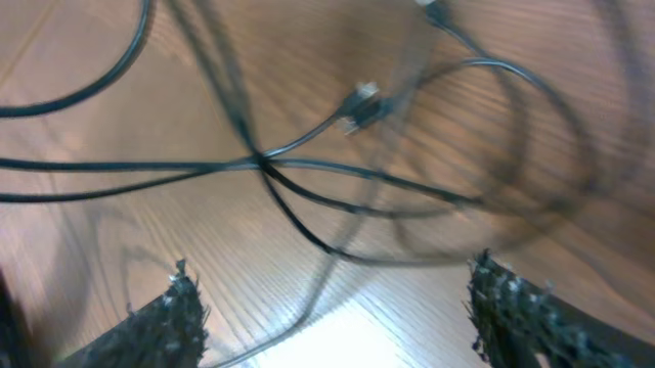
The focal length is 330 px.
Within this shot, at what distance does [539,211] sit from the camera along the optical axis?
205 millimetres

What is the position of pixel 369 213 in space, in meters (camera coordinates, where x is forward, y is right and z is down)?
(0.252, 0.034, 0.023)

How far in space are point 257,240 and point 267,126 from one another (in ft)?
0.36

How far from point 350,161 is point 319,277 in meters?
0.10

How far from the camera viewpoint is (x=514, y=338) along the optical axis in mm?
68

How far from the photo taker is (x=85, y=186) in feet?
1.41

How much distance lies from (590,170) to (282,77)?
260mm

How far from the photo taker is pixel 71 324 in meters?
0.36

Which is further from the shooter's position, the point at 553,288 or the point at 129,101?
the point at 129,101

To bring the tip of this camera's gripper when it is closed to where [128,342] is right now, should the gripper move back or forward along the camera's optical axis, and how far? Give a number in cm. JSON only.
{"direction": "back", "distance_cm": 3.1}

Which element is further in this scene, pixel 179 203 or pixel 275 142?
pixel 179 203

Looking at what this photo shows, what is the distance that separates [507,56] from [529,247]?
0.451 ft

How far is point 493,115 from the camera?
233mm

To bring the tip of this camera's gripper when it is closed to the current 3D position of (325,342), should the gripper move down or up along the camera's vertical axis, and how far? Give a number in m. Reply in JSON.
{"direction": "down", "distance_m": 0.081}

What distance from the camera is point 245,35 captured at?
0.37 m

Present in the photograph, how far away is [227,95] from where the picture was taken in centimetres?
35.8

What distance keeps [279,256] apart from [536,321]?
228 mm

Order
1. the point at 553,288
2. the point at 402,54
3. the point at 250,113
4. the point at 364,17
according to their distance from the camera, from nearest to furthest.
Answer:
the point at 553,288
the point at 402,54
the point at 364,17
the point at 250,113

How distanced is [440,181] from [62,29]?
0.73m

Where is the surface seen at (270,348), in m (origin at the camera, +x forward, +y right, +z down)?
(0.257, -0.042, 0.129)

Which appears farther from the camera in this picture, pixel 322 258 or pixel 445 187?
pixel 322 258

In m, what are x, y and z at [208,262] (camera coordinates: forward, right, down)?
(0.307, -0.108, 0.074)

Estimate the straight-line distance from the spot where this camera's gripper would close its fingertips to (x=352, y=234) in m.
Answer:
0.16

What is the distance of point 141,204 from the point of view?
0.37 metres

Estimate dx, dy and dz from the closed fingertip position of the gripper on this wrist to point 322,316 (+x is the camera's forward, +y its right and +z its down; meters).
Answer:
(0.151, -0.001, 0.064)

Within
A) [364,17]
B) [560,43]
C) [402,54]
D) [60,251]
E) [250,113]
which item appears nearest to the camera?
[560,43]

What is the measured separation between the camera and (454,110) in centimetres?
24.5
